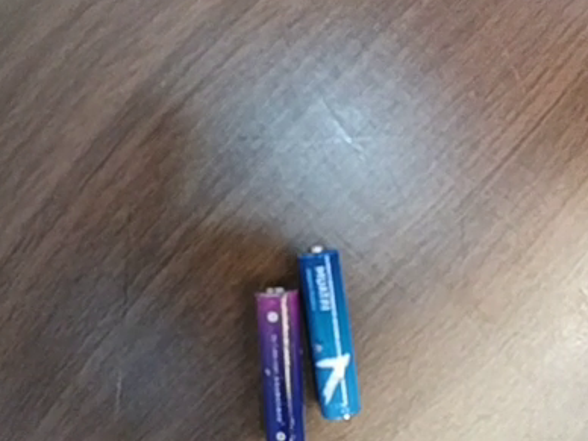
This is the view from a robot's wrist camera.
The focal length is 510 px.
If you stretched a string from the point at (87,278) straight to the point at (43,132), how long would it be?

4.2 centimetres

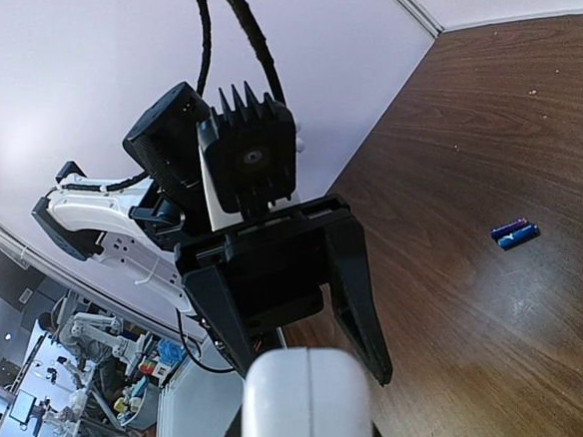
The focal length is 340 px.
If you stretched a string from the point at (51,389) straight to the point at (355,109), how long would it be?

387.2 centimetres

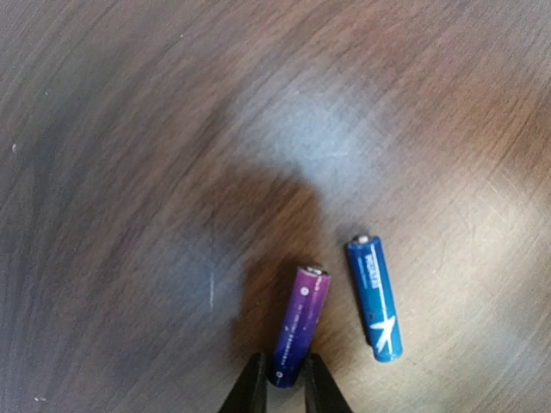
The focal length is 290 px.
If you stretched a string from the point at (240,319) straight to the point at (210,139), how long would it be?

6.0 centimetres

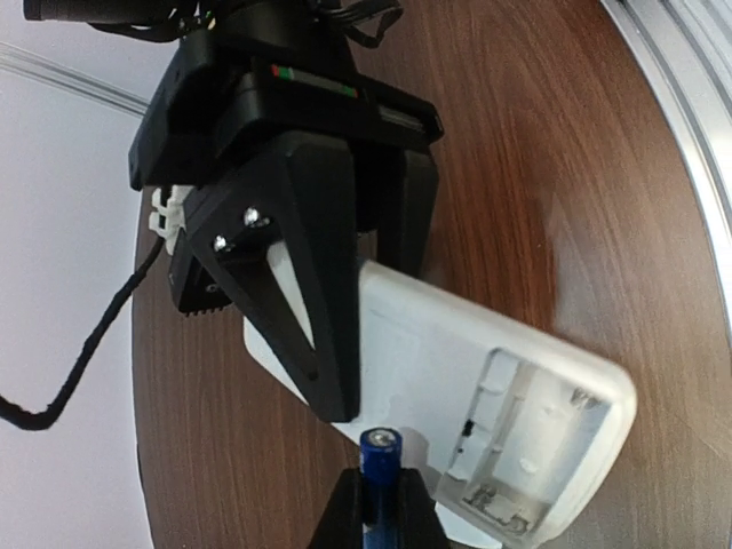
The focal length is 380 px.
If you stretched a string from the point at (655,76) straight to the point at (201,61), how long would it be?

25.1 centimetres

